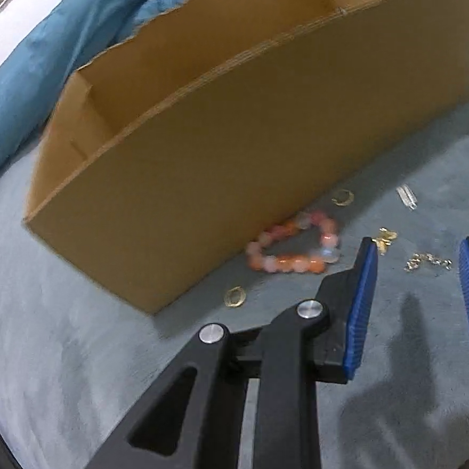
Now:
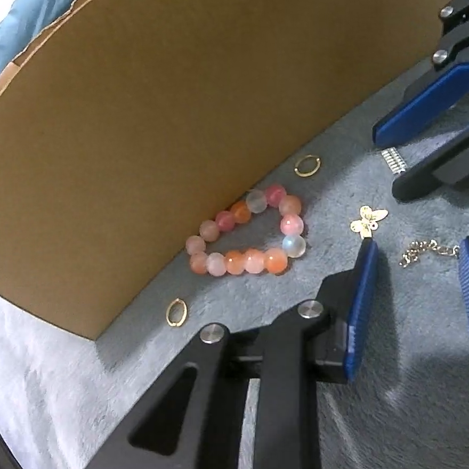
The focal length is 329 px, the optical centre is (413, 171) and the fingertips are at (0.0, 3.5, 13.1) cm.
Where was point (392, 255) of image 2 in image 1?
[398, 262]
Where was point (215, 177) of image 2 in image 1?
[268, 198]
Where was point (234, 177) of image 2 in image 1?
[285, 200]
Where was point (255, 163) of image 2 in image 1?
[302, 191]
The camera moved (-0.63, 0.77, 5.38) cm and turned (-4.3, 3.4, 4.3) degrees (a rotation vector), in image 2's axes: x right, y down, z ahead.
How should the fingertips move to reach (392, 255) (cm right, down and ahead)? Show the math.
In image 1: (398, 262)
Lens distortion: too large to triangulate
Depth ~ 11.8 cm
Right of the camera = (x - centre x) * depth / focal length = (392 - 413) * 11.8 / 329 = -0.8 cm
Down from the camera = (y - centre y) * depth / focal length = (255 - 171) * 11.8 / 329 = 3.0 cm
Offset = (right, down, depth) - fingertips = (-0.8, 3.0, 11.8) - (0.0, 3.5, 13.1) = (-0.8, -0.5, -1.3) cm
Would closing now pinch that exact spot? yes
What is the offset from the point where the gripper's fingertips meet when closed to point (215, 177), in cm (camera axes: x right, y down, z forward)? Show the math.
In image 1: (268, 198)
Lens distortion: too large to triangulate
Depth ~ 11.9 cm
Right of the camera ~ -8.2 cm
Down from the camera ~ 0.3 cm
Offset = (right, down, depth) - fingertips = (-8.2, 0.3, 11.9) - (0.0, 3.5, 13.1) = (-8.2, -3.2, -1.2) cm
Would closing now pinch that exact spot? no
